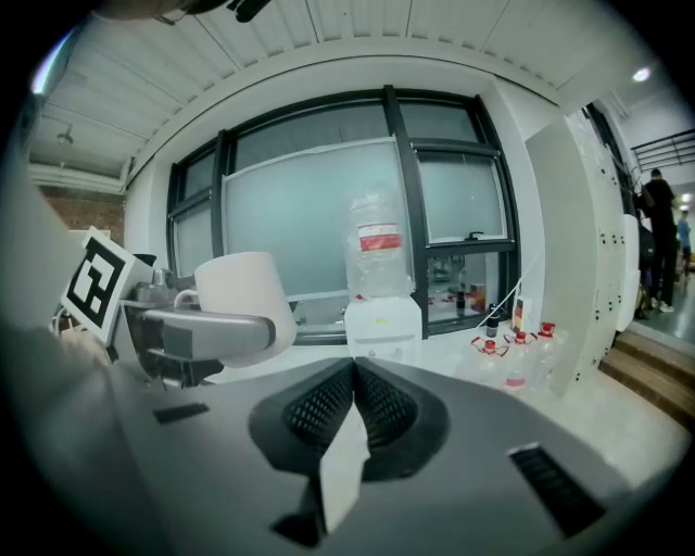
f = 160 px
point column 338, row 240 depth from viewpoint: 121 cm
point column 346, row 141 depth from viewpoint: 116 cm
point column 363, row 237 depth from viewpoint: 60 cm
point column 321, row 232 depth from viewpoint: 121 cm
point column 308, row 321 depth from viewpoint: 141 cm
